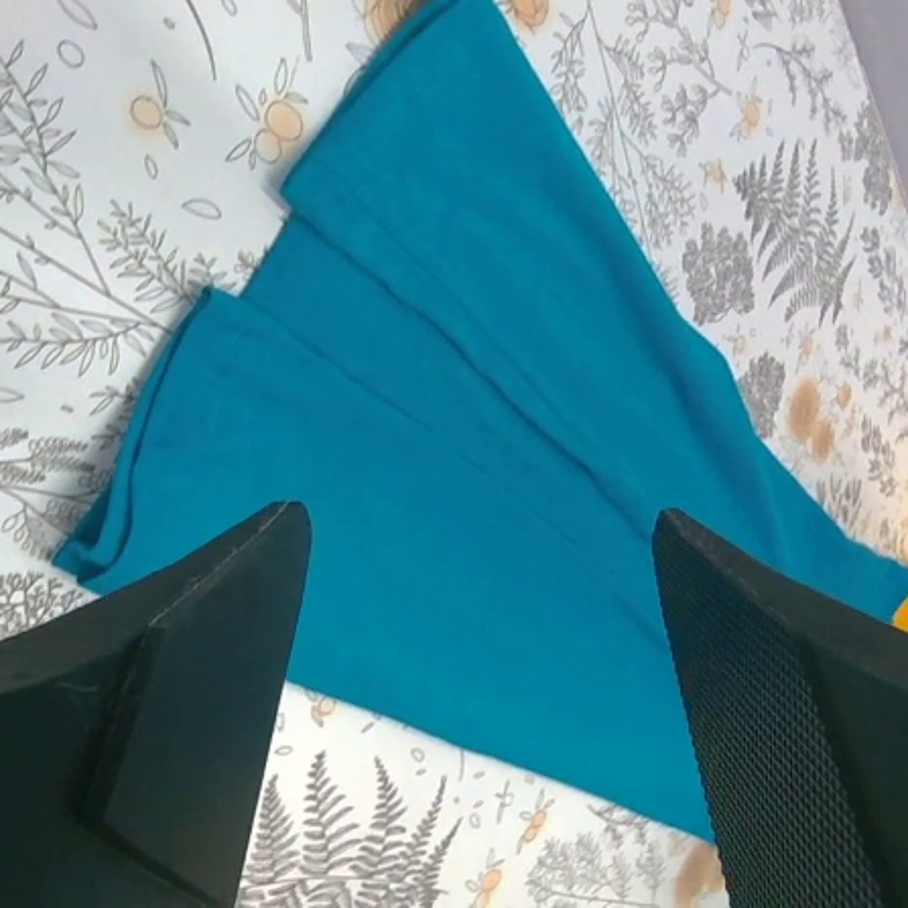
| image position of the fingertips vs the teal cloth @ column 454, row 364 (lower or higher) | lower |
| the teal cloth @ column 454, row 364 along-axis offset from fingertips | 13.1cm |
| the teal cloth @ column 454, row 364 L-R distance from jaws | left 1.0cm |
